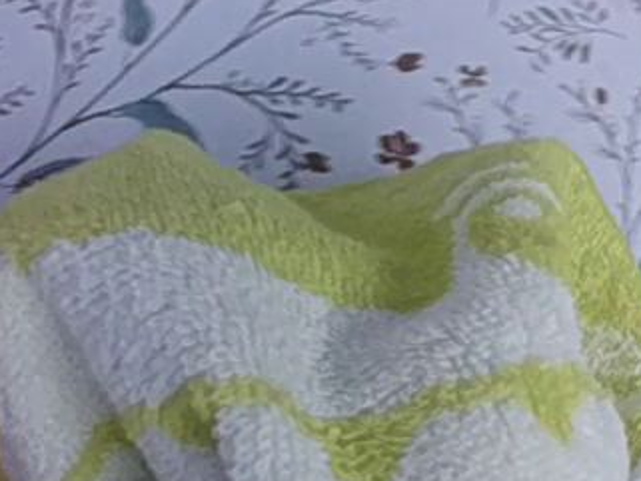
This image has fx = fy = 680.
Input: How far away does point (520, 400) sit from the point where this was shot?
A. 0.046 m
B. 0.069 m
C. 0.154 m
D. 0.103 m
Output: B.
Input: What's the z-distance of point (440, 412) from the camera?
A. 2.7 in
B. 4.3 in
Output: A.
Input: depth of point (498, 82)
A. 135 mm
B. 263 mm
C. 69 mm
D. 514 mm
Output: B.
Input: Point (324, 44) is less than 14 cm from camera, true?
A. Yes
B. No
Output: B.
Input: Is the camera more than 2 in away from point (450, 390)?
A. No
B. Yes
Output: B.
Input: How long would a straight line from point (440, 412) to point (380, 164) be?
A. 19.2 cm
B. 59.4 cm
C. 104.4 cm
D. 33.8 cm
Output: A.
